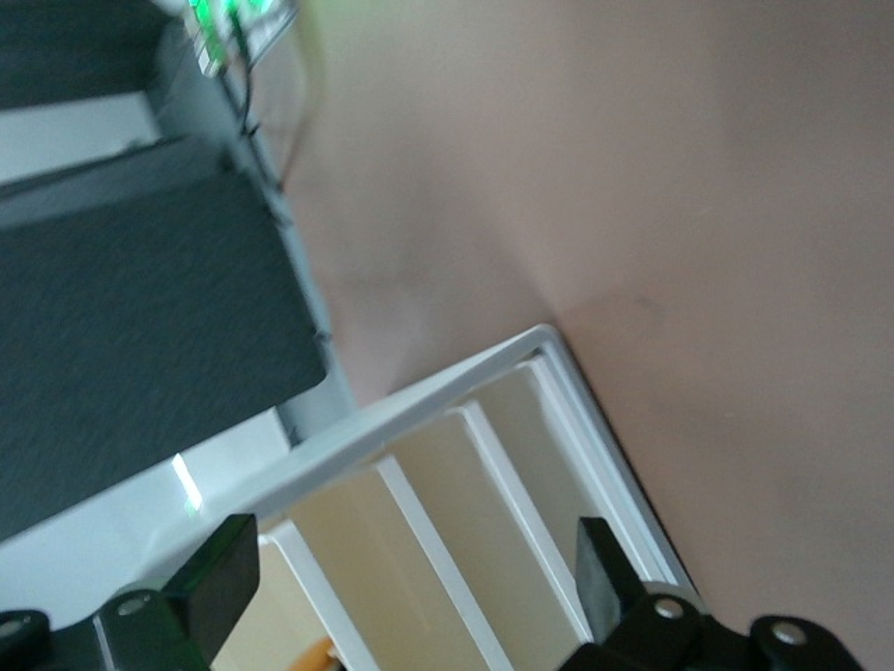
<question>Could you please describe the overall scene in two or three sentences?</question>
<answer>The view is tilted and looks down past two black gripper fingers at a pale, rectangular frame with several slanted white dividers and cream-coloured sections between them. Dark textured panels and light surfaces are on the left, with a glowing green light near the top. A plain pinkish-brown surface fills much of the right side, and a bit of something orange shows at the bottom edge.</answer>
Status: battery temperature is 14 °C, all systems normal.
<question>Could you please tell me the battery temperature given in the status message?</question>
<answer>The battery temperature is 14 °C.</answer>
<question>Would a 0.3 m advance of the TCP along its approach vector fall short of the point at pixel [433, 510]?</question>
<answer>no</answer>
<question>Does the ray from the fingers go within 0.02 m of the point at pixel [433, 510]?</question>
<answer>no</answer>
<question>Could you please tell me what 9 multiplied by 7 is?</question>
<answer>It is 63.</answer>
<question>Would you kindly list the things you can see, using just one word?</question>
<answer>Gripper</answer>
